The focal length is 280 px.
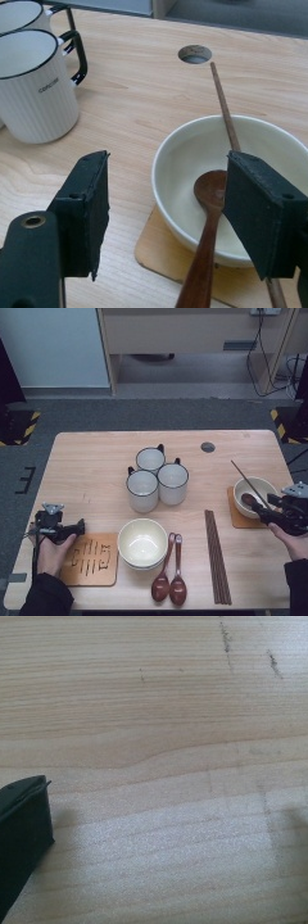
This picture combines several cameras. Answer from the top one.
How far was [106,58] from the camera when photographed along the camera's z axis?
0.418 m

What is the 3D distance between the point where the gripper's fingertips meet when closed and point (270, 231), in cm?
4.9

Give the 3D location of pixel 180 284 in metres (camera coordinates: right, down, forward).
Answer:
(0.021, 0.103, 0.220)

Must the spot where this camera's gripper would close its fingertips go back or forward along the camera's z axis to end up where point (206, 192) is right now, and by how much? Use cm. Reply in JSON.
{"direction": "forward", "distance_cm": 11.7}

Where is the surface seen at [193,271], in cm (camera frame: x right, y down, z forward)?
(2.0, 6.0, 14.4)

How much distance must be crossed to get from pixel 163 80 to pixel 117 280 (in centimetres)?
25.9

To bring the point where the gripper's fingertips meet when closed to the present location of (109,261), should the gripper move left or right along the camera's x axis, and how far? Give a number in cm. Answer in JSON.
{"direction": "left", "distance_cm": 4.2}

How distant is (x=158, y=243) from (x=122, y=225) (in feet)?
0.122

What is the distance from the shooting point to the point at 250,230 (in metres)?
0.084

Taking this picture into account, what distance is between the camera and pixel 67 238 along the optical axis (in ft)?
0.239

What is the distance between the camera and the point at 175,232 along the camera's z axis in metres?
0.184

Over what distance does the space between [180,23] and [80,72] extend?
217mm

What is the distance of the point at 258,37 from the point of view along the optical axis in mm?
432

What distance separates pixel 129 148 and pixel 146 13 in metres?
1.507

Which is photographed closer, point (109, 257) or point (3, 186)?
point (109, 257)

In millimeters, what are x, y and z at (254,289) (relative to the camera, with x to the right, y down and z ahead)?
(76, 103, 213)

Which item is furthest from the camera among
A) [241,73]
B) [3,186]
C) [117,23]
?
[117,23]

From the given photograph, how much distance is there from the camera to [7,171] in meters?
0.295

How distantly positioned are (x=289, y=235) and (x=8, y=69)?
0.320 metres

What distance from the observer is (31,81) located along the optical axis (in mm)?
250

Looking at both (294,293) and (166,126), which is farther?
(166,126)

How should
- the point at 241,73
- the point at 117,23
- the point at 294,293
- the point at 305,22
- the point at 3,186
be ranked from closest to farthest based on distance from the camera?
the point at 294,293 → the point at 3,186 → the point at 241,73 → the point at 117,23 → the point at 305,22

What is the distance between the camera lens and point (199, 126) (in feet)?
0.774

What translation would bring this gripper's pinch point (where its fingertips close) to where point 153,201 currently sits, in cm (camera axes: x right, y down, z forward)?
(-0.5, 3.8, 15.4)

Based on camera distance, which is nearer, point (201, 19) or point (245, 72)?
point (245, 72)

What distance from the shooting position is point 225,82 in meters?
0.370

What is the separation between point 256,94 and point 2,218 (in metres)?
0.320
